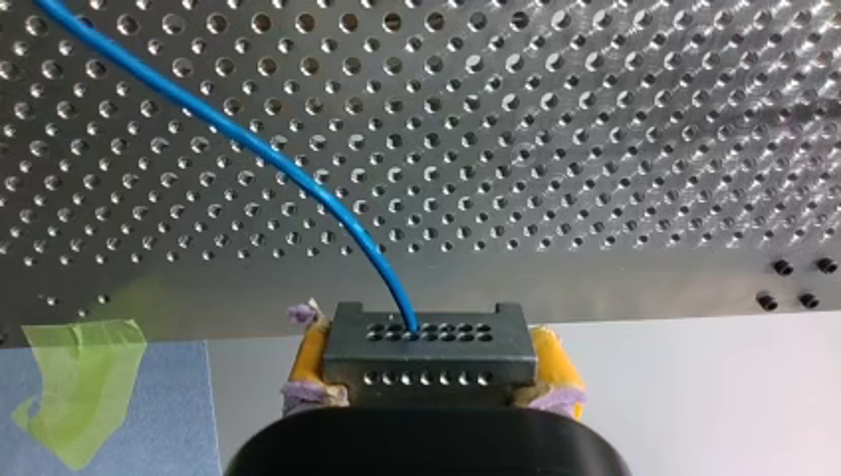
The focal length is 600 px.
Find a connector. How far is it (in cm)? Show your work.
Pixel: (425, 344)
Edge pixels: (322, 354), (534, 354)
Apparent size = 534 - 322 = 212 px
Actual size ≈ 4.4 cm
Depth = focal length × actual size / apparent size = 600 × 4.4 / 212 = 12.5 cm
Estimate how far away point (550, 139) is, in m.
0.323
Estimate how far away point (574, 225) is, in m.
0.357
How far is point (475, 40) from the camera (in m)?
0.288
